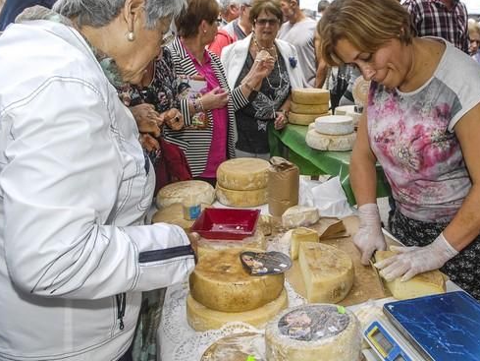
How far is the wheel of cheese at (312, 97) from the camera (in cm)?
391.2
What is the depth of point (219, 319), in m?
1.373
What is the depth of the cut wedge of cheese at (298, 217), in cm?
201.8
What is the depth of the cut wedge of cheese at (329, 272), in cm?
151.5
